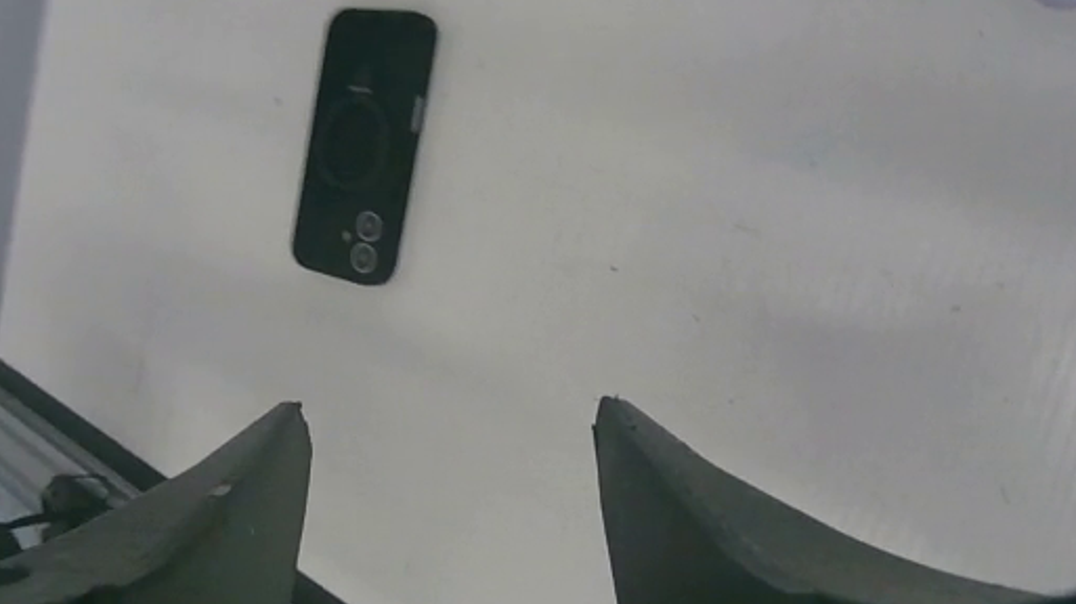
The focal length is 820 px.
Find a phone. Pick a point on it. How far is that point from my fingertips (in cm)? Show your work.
Where the fingertips would meet: pixel (452, 416), depth: about 14.9 cm
Phone: pixel (380, 51), depth: about 44.6 cm
Forward = object depth - fingertip depth = 44.6 - 14.9 = 29.7 cm
Right of the fingertips: about -4.2 cm
Down from the fingertips: about -16.4 cm
Straight-line distance = sqrt(forward^2 + right^2 + down^2) = sqrt(29.7^2 + (-4.2)^2 + (-16.4)^2) = 34.2 cm
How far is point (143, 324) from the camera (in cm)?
58.4
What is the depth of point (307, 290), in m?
0.491
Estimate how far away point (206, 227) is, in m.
0.543
